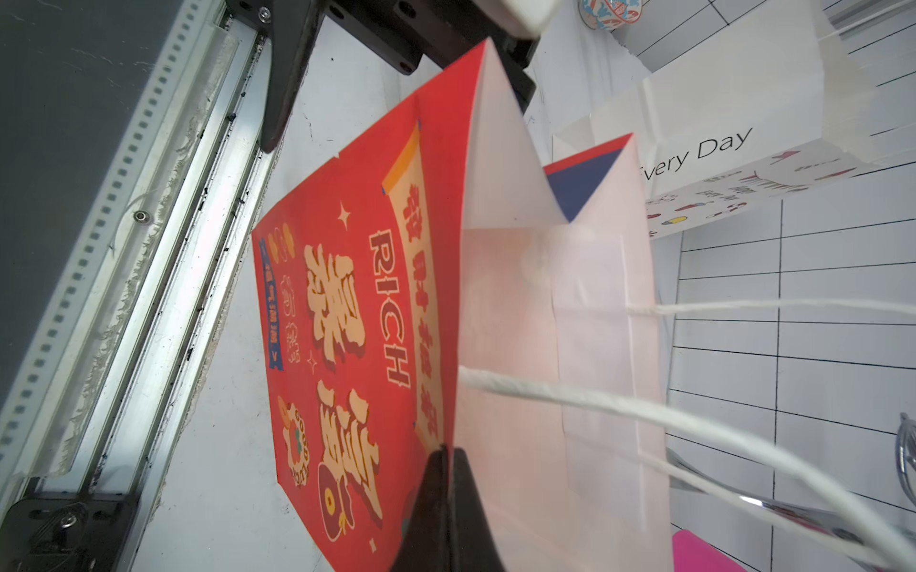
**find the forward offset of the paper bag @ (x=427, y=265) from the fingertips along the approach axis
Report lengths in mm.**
18 mm

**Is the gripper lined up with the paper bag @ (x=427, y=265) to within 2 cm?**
no

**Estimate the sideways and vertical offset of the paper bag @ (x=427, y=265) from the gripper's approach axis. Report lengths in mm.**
left 6 mm and up 53 mm

